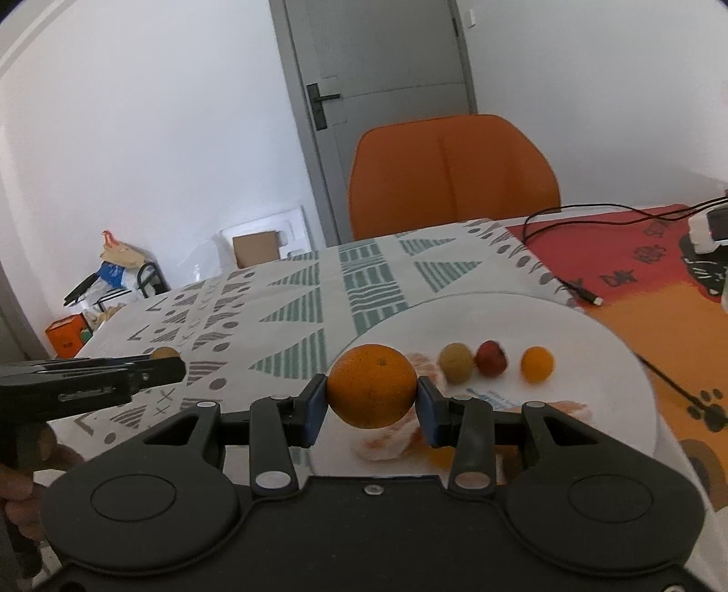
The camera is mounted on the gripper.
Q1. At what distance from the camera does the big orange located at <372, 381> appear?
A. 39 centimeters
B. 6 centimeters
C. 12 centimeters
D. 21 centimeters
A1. C

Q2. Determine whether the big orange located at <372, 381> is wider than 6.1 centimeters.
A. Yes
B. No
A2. B

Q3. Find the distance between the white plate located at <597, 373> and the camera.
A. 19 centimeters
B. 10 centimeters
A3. A

